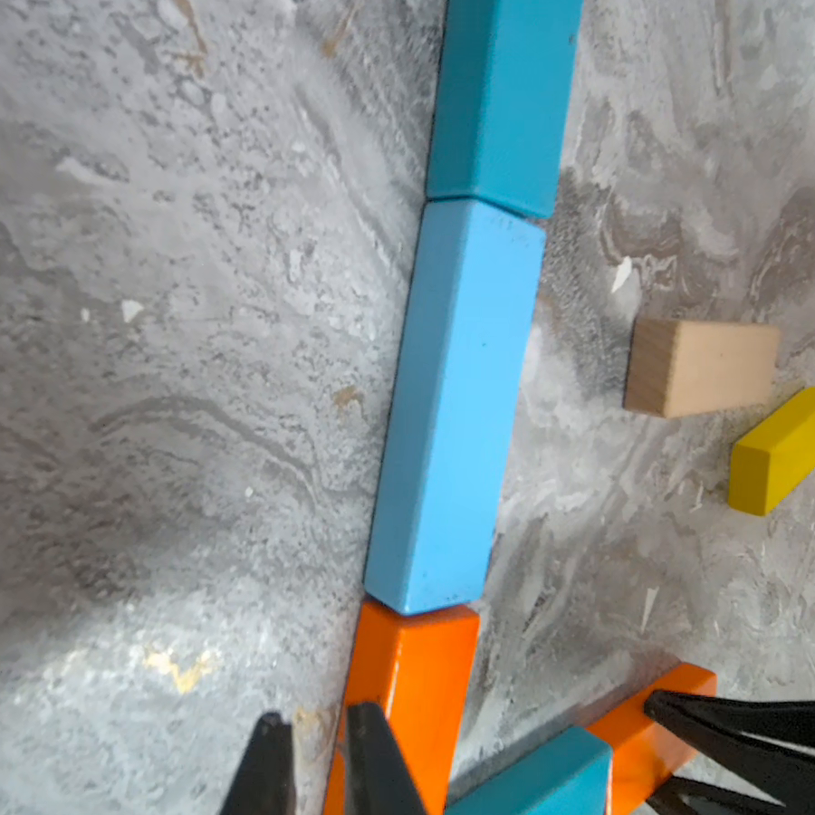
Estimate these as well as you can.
> What's the real length of the light blue bar seen at (477, 257), longest dimension?
0.086 m
> how far is the orange bar seen at (647, 752) from the light blue bar seen at (477, 257) in real life
0.209 m
> Give me the range from the camera to the yellow block seen at (785, 446).
0.268 m
